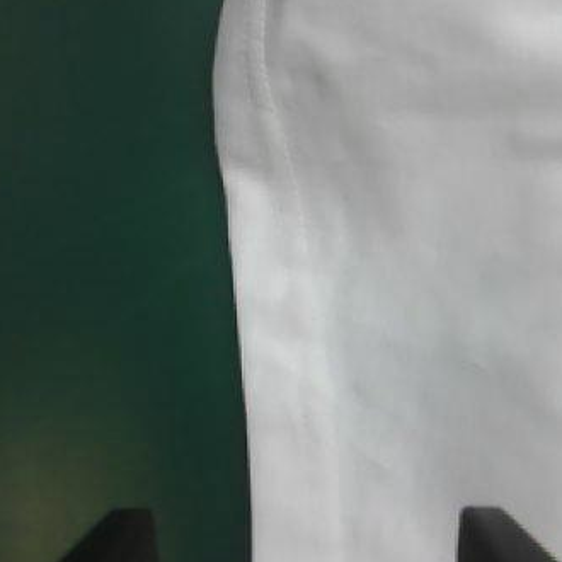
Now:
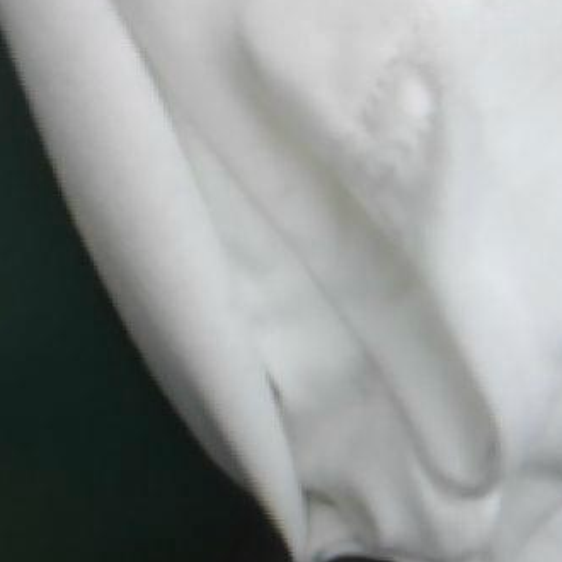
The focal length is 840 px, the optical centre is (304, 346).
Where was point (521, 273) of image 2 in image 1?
out of view
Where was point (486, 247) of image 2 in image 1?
out of view
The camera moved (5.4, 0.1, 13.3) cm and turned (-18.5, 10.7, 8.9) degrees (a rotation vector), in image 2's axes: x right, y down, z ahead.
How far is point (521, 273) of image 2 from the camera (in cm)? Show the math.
Same point in image 1: out of view, so can't triangulate
Depth ≈ 11.0 cm
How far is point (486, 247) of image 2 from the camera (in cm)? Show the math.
Same point in image 1: out of view, so can't triangulate
Depth ≈ 10.8 cm
